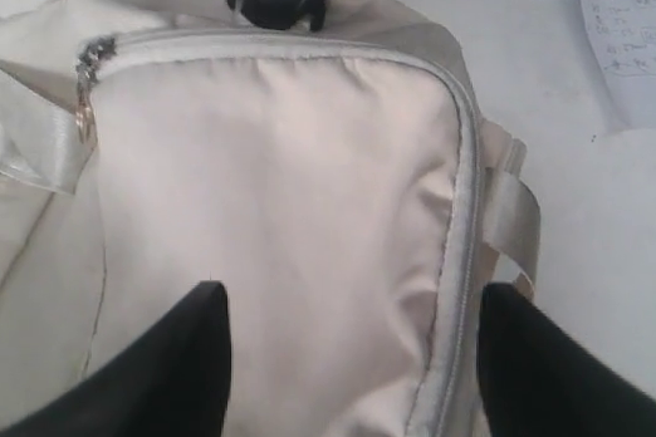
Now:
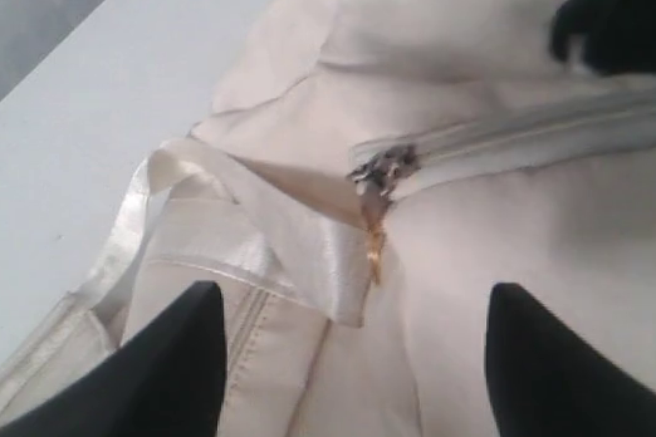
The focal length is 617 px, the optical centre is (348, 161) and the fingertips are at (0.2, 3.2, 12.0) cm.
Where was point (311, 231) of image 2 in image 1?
[43, 116]
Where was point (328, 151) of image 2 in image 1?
[67, 56]
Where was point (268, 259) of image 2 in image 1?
[3, 146]
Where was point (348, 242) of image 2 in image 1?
[69, 125]
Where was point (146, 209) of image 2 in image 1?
out of view
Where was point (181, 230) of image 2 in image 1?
out of view
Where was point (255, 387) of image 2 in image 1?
out of view
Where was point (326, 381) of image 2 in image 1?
[42, 239]
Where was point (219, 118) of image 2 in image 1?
out of view
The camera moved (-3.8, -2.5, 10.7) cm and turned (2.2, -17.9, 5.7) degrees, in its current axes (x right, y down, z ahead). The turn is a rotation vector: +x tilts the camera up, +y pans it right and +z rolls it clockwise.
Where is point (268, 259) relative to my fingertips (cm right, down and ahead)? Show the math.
In image 1: (3, 146)
Lens distortion: small
With the camera's turn undone = (3, 146) rotated by (-2.2, 17.9, -5.7) degrees = (225, 192)
Parallax in y = 192 - 259 = -67 px
Pixels from centre = 192 - 161 = 31 px
Depth = (focal length * move down - pixels from centre * move ahead) / parallax = (617 * (-2.5) - 31 * 10.7) / (-67) = (-1542.5 - 331.7) / (-67) = -1874.2 / (-67) = 28.0 cm
Right of the camera = (x - centre x) * depth / focal length = (268 - 348) * 28.0 / 617 = -3.6 cm
Down from the camera = (y - centre y) * depth / focal length = (259 - 161) * 28.0 / 617 = 4.4 cm
From the fingertips = (right, down, depth) - fingertips = (-3.6, 4.4, 28.0) - (0.2, 3.2, 12.0) = (-3.8, 1.2, 16.0) cm
Would closing now pinch that exact spot? no
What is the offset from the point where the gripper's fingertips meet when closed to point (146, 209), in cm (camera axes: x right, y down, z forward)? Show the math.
In image 1: out of view, so can't triangulate
Depth ~ 31.3 cm
Right of the camera = (x - centre x) * depth / focal length = (146 - 348) * 31.3 / 617 = -10.2 cm
Down from the camera = (y - centre y) * depth / focal length = (209 - 161) * 31.3 / 617 = 2.4 cm
From the fingertips = (right, down, depth) - fingertips = (-10.2, 2.4, 31.3) - (0.2, 3.2, 12.0) = (-10.4, -0.8, 19.3) cm
Would closing now pinch that exact spot? no
